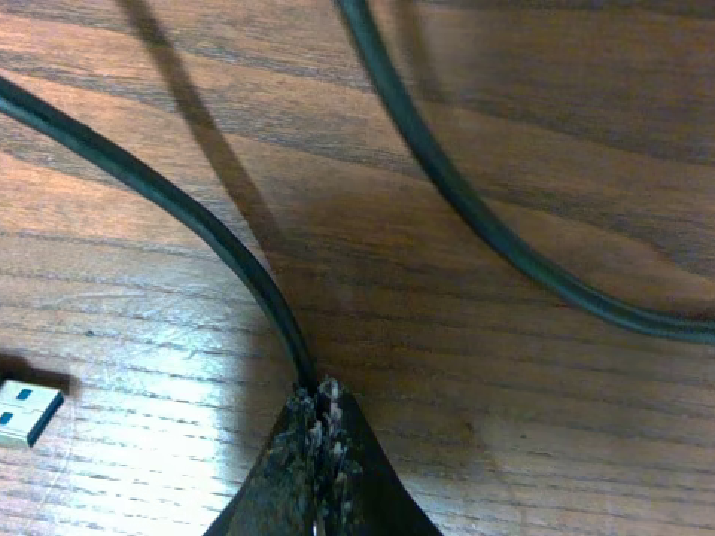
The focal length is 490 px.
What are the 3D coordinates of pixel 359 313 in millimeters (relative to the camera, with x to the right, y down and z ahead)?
(0, 9, 96)

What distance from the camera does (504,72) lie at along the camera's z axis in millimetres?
92

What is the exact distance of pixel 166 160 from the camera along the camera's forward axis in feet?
0.30

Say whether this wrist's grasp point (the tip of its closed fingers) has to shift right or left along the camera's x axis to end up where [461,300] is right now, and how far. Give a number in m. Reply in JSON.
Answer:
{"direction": "right", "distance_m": 0.029}

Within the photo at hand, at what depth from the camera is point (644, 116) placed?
9.3 cm

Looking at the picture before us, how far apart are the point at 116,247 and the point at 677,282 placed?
109mm

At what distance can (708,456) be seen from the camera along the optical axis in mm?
98

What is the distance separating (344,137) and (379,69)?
0.01 m

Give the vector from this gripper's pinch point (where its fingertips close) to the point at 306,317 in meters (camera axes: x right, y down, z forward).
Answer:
(-0.001, -0.025, 0.001)

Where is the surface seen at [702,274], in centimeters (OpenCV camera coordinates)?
(6.4, 0.1, 9.5)

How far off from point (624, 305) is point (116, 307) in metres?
0.10

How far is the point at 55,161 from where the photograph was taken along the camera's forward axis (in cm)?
9.3

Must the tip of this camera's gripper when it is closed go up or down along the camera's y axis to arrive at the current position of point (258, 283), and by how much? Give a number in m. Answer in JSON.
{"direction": "up", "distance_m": 0.031}

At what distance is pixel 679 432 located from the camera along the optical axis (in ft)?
0.32

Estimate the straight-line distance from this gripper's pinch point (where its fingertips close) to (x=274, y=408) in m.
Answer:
0.01

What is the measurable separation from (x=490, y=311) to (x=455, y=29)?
0.05m

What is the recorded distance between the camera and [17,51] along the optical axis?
9.1 cm

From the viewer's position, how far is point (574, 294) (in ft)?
0.31

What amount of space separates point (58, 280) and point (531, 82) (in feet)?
0.33

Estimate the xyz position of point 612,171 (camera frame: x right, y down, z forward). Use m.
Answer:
(0.047, -0.018, 0.094)

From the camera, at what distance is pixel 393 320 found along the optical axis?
96mm

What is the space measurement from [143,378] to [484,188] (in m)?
0.08
